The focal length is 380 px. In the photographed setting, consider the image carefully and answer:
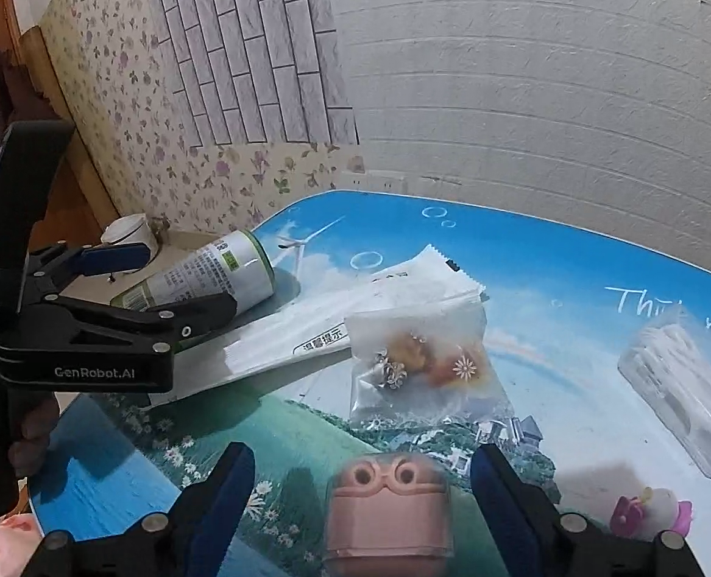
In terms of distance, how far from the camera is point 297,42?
71.8cm

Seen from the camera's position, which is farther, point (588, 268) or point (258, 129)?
point (258, 129)

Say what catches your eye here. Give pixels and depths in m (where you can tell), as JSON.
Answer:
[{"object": "glossy table", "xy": [573, 272], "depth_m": 0.210}, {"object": "clear moulded blister pack", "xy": [692, 394]}, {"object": "small pink plastic case", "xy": [387, 531], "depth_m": 0.089}]

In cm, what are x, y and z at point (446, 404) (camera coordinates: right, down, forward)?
(3.9, 4.9, 14.9)

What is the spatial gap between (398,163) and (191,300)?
72.6 cm

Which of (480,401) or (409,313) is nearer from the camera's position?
(480,401)

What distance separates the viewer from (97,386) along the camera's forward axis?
11.3cm

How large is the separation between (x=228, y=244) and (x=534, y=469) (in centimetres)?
18.8

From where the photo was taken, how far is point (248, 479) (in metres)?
0.094

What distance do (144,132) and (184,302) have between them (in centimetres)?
142.6

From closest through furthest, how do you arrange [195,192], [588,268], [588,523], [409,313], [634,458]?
1. [588,523]
2. [634,458]
3. [409,313]
4. [588,268]
5. [195,192]

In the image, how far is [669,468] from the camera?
0.101 metres

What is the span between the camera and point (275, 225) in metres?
0.319

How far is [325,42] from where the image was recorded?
0.691 metres

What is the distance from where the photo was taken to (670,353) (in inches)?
4.87

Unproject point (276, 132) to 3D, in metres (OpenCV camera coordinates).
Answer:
(-0.209, -0.426, 0.932)

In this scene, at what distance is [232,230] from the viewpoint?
133.0cm

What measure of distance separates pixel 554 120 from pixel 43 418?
775 mm
